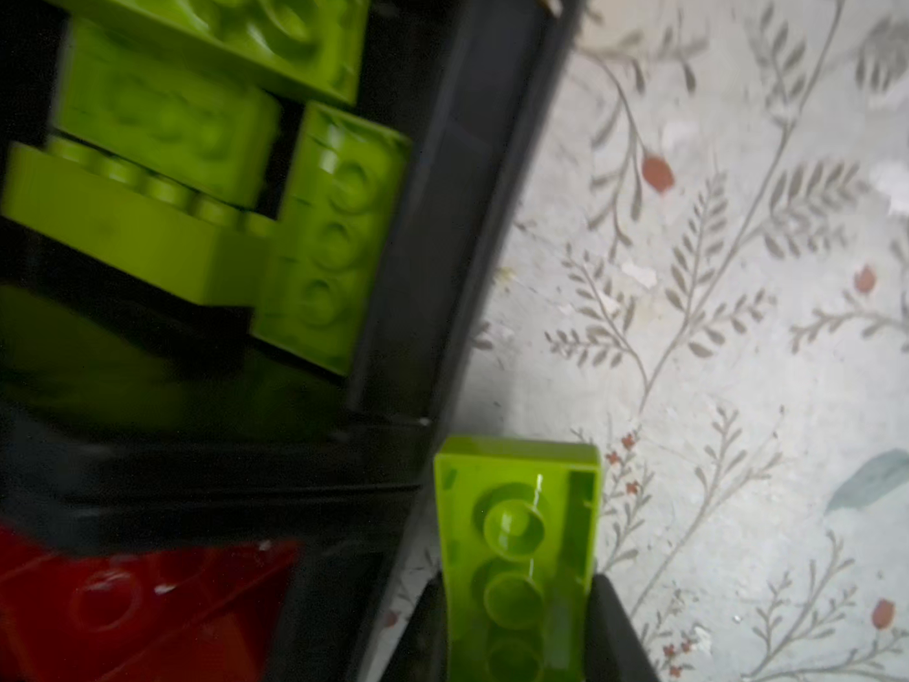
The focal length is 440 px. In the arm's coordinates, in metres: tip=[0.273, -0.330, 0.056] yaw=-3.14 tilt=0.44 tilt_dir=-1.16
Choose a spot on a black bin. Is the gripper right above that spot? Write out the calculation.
Black bin: at (457, 201)
Spot straight below the gripper: (512, 600)
Error right in the picture ~ -0.012 m
Error up in the picture ~ 0.081 m
Picture right, in the arm's axes = (cos(yaw), sin(yaw)) = (cos(-3.14), sin(-3.14)) = (-1.000, -0.002)
Picture up, in the arm's axes = (-sin(yaw), cos(yaw)) = (0.002, -1.000)
Move = error right * picture right + error up * picture up = -0.012 * (-1.000, -0.002) + 0.081 * (0.002, -1.000) = (0.012, -0.081) m
Goal = tip + move = (0.273, -0.330) + (0.012, -0.081) = (0.285, -0.411) m
Length of the move = sqrt(0.012**2 + (-0.081)**2) = 0.082 m
Lined up (within 0.02 m)? 0.082 >= 0.02, so no
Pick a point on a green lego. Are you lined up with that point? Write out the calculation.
Green lego: at (516, 504)
Spot straight below the gripper: (512, 600)
Error right in the picture ~ 0.003 m
Error up in the picture ~ 0.023 m
Picture right, in the arm's axes = (cos(yaw), sin(yaw)) = (cos(-3.14), sin(-3.14)) = (-1.000, -0.002)
Picture up, in the arm's axes = (-sin(yaw), cos(yaw)) = (0.002, -1.000)
Move = error right * picture right + error up * picture up = 0.003 * (-1.000, -0.002) + 0.023 * (0.002, -1.000) = (-0.003, -0.023) m
Goal = tip + move = (0.273, -0.330) + (-0.003, -0.023) = (0.270, -0.353) m
Length of the move = sqrt((-0.003)**2 + (-0.023)**2) = 0.023 m
Lined up (within 0.02 m)? 0.023 >= 0.02, so no
